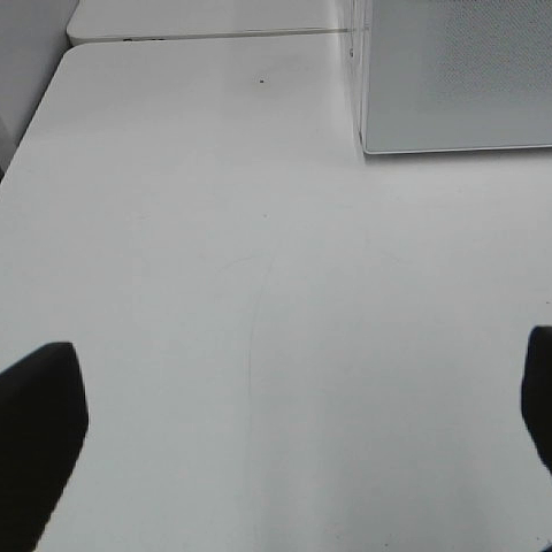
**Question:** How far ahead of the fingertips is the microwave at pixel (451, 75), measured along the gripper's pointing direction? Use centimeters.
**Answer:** Roughly 38.8 centimeters

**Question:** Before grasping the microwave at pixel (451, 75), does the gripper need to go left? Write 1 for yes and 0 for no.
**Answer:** 0

